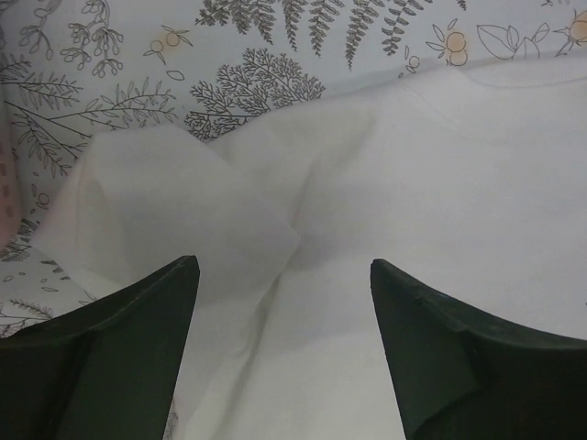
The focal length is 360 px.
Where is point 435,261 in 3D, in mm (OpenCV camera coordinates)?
(90, 23, 216)

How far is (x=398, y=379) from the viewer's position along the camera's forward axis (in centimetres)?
11.4

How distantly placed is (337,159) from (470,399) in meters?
0.150

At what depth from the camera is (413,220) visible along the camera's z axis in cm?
21.0

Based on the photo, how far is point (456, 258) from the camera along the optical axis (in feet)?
0.708

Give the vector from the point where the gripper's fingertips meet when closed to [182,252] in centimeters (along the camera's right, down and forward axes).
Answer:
(-5.3, -0.3, 3.8)

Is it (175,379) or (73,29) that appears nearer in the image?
(175,379)

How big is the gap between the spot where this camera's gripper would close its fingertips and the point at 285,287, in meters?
0.069

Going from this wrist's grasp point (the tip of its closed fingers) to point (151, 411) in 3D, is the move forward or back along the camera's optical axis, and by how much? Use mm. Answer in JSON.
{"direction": "back", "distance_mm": 49}

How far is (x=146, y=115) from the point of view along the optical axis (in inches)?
7.56

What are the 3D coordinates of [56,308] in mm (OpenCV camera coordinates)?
(-137, 51, 212)

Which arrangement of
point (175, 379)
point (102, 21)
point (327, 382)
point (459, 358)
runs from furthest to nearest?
1. point (327, 382)
2. point (102, 21)
3. point (175, 379)
4. point (459, 358)

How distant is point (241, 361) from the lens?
0.220 meters

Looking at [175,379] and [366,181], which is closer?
[175,379]

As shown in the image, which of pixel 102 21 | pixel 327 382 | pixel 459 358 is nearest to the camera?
pixel 459 358

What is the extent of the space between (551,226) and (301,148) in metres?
0.158

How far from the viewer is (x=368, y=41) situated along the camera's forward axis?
0.622ft

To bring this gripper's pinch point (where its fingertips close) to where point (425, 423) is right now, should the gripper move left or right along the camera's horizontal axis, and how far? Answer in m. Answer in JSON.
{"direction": "right", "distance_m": 0.037}

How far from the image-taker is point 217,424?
228mm

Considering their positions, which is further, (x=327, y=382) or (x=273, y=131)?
(x=327, y=382)

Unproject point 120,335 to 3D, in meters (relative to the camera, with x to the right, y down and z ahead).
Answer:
(-0.038, 0.026, 0.082)

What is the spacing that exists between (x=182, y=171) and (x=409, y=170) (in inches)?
4.89

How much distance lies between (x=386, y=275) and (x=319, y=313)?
10.1 cm

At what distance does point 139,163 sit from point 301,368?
15.3 cm

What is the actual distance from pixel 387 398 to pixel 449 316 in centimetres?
17.6

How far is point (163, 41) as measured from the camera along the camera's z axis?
0.185m

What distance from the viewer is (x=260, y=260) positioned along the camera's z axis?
20.0 centimetres
